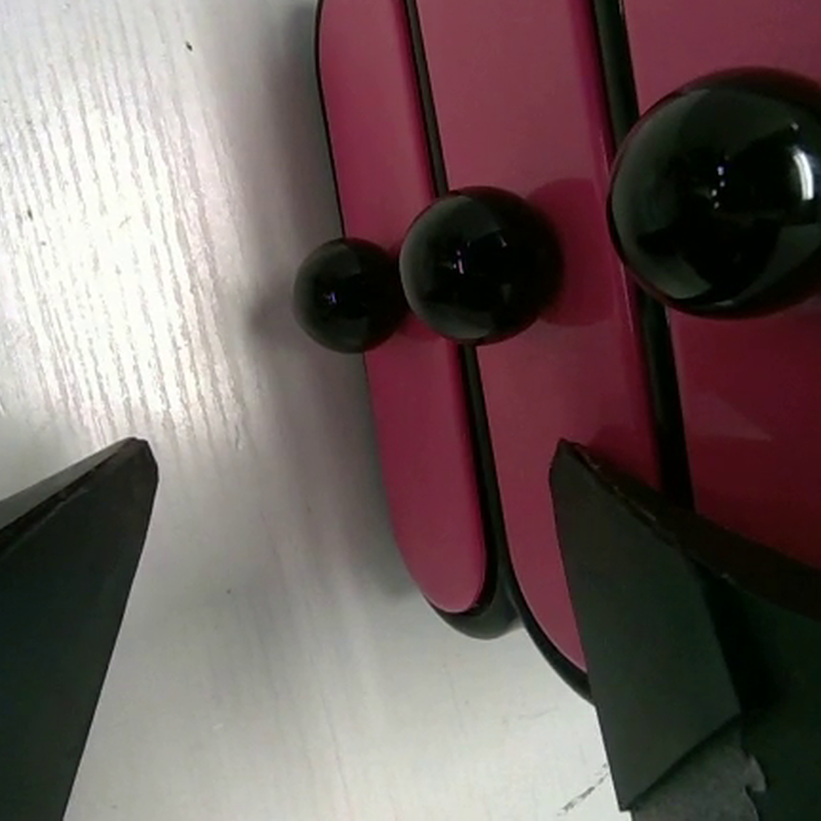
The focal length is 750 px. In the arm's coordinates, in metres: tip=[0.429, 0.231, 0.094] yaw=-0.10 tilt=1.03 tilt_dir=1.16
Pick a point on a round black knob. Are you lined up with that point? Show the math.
Round black knob: at (744, 173)
Going straight down, the gripper lands at: (239, 446)
Offset right in the picture ≈ 0.008 m
Offset up in the picture ≈ 0.034 m
Picture right, in the arm's axes = (cos(yaw), sin(yaw)) = (cos(-0.10), sin(-0.10)) = (0.995, -0.100)
Picture up, in the arm's axes = (-sin(yaw), cos(yaw)) = (0.100, 0.995)
Move = offset right × picture right + offset up × picture up = 0.008 × (0.995, -0.100) + 0.034 × (0.100, 0.995) = (0.011, 0.033) m
Goal = tip + move = (0.429, 0.231) + (0.011, 0.033) = (0.440, 0.264) m
Length of the move = √(0.011² + 0.033²) = 0.035 m
Lined up (within 0.02 m)? 0.035 ≥ 0.02, so no
